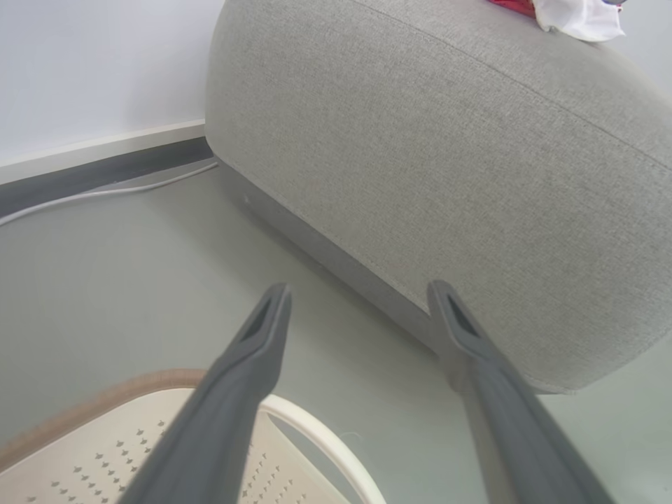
Operator: From this vantage point, how far off is the white wall seen at (44, 69) (cm)? Answer in a sentence.
Robot: From where the picture was taken, the white wall seen at (44, 69) is about 41.1 cm away.
Operator: How far is it from the white wall seen at (44, 69) over to the dark grey baseboard seen at (57, 186) (cm)? Answer in a sentence.
Robot: The actual distance between the white wall seen at (44, 69) and the dark grey baseboard seen at (57, 186) is close to 15.1 cm.
Operator: How distant is the surface at (455, 162) from the surface at (248, 180) (cm)? Answer in a sentence.
Robot: The real-world distance between the surface at (248, 180) and the surface at (455, 162) is approximately 25.8 cm.
Operator: Verify: the surface at (355, 278) has smaller depth from the camera than the dark grey baseboard seen at (57, 186). True or false?
Robot: true
